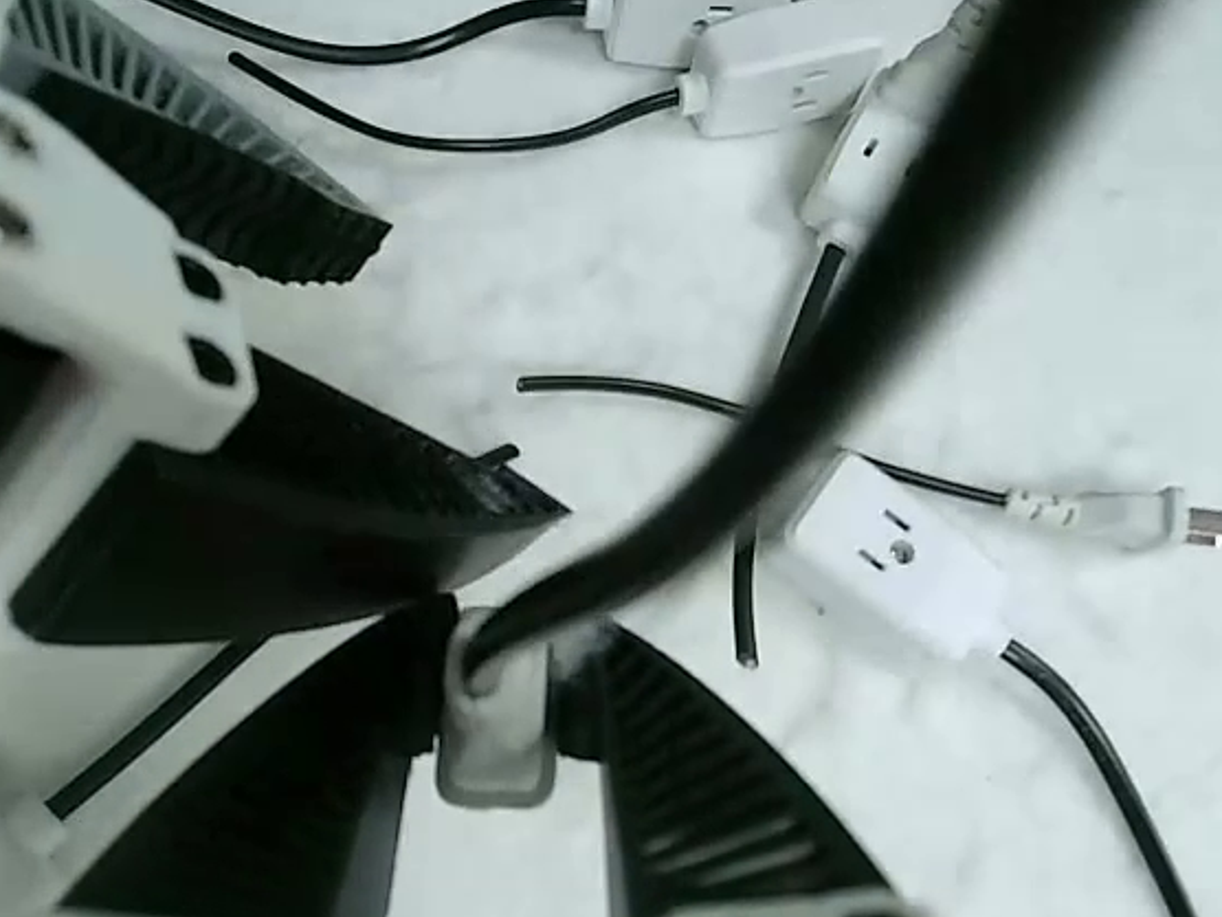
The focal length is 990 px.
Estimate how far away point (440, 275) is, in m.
0.256
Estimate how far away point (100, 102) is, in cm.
10.4
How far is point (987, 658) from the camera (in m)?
0.236
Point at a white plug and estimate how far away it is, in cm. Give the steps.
Position in the image: (785, 67)
Opposite edges: (680, 89), (882, 46)
Span in the image = sqrt((882 - 680)^2 + (89 - 46)^2) = 207 px
Actual span ≈ 5.3 cm
Depth = focal length * actual span / span in the image = 990 * 5.3 / 207 = 25.3 cm
